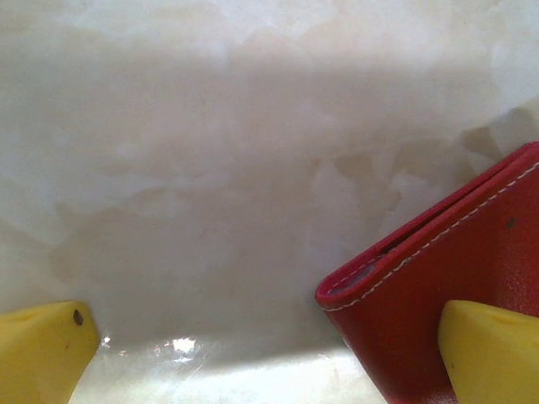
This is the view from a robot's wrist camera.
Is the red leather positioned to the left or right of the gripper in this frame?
right
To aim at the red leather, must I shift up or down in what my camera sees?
up
